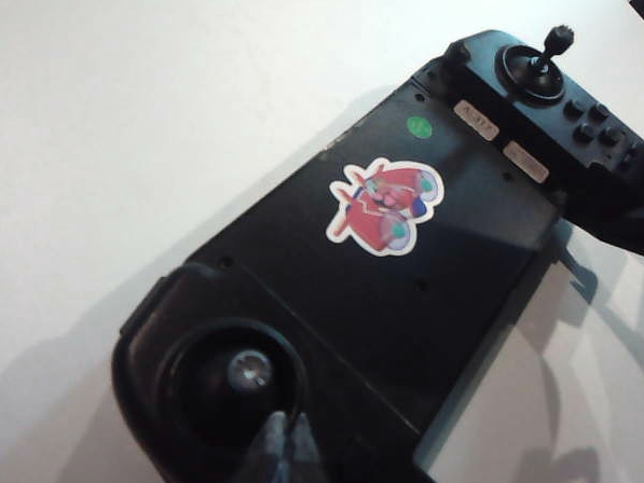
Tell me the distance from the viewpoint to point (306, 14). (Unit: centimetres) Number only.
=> 21.7
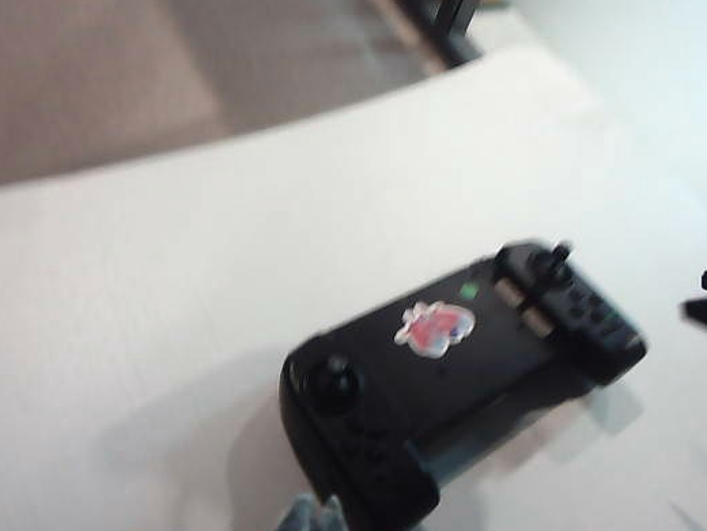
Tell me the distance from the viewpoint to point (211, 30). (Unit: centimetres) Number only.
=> 164.6
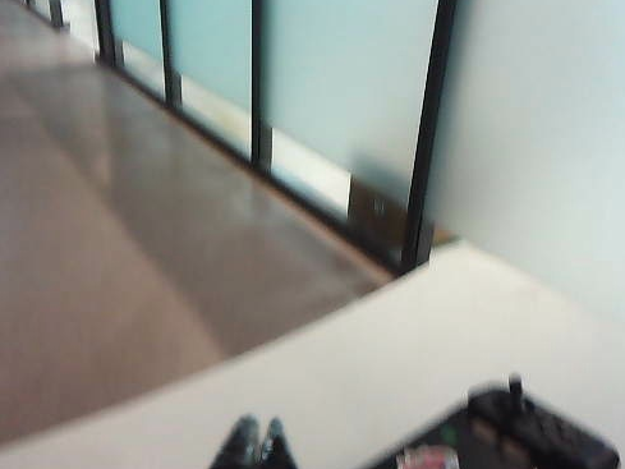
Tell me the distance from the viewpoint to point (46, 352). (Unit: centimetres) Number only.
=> 165.1
